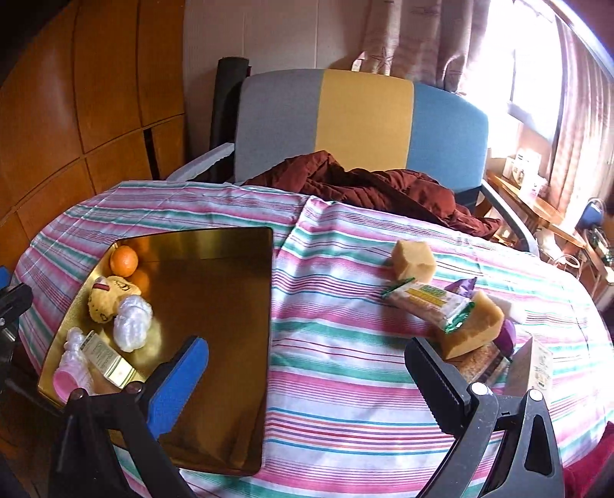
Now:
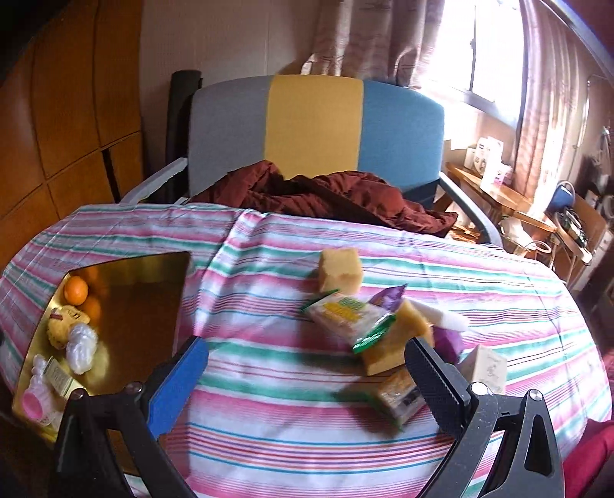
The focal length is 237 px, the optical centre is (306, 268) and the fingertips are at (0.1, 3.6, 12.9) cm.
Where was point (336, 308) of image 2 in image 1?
[420, 294]
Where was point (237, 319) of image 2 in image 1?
[320, 300]
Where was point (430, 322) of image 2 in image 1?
[502, 311]
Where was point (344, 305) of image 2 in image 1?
[427, 291]
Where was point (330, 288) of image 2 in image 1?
[407, 276]
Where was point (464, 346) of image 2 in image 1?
[516, 340]
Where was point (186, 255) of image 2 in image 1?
[268, 230]
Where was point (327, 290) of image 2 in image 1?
[404, 278]
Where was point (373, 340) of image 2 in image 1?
[458, 324]
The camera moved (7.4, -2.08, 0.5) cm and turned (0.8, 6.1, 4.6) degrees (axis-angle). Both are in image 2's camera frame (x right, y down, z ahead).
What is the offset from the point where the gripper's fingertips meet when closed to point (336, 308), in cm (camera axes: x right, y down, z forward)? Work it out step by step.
Match in image 1: (420, 294)
Lens distortion: too large to triangulate
Depth by eye ≈ 26.1 cm
Right of the camera = (x - centre x) * depth / focal length = (336 - 306) * 26.1 / 237 = 3.3 cm
Down from the camera = (y - centre y) * depth / focal length = (308 - 268) * 26.1 / 237 = 4.4 cm
From the fingertips = (right, down, depth) - fingertips = (3.3, 4.4, 26.1) - (0.1, 3.6, 12.9) = (3.2, 0.8, 13.2) cm
Between the fingers? no
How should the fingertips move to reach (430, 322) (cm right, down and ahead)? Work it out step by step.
Match in image 1: (502, 311)
Lens distortion: too large to triangulate
Depth by eye ≈ 21.1 cm
Right of the camera ≈ 12.6 cm
Down from the camera ≈ 5.5 cm
From the fingertips = (right, down, depth) - fingertips = (12.6, 5.5, 21.1) - (0.1, 3.6, 12.9) = (12.5, 1.9, 8.2) cm
Between the fingers? no
